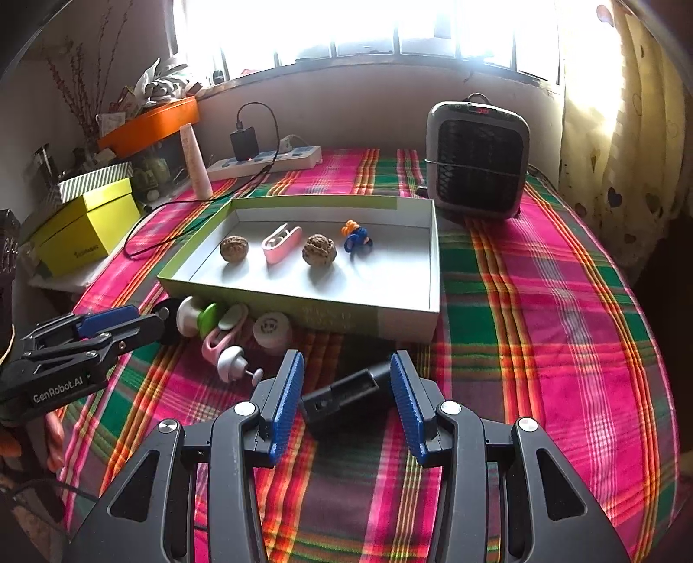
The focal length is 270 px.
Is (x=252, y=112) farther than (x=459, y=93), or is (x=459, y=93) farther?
(x=252, y=112)

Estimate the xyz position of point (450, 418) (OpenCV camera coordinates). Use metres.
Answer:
(0.033, 0.040, 0.072)

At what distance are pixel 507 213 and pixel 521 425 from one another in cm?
26.6

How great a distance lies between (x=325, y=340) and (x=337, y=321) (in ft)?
0.06

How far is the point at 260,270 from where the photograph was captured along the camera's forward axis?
0.25m

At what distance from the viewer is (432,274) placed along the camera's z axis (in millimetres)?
205

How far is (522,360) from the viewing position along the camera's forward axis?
15.3cm

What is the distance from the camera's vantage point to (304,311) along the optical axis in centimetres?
17.8

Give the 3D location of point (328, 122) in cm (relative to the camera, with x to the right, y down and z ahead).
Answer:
(-3.7, -38.6, 52.6)

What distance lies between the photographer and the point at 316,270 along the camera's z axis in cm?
23.8

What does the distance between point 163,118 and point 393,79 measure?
506 millimetres

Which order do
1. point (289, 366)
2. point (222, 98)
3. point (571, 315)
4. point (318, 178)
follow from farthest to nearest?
point (222, 98)
point (318, 178)
point (571, 315)
point (289, 366)

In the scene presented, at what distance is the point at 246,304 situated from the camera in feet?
0.62

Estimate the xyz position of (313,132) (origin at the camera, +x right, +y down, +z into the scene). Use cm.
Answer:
(-7.3, -37.1, 54.7)

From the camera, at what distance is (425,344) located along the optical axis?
0.571ft

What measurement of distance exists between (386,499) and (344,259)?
19.7 centimetres

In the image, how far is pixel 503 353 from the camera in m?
0.16

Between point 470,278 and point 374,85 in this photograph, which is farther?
point 374,85

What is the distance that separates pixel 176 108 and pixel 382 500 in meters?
0.72

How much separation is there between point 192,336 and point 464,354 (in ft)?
0.67

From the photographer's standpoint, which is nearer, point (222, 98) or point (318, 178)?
point (318, 178)

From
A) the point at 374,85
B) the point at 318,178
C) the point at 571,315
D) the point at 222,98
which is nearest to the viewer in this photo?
the point at 571,315

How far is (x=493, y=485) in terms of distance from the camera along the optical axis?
102mm
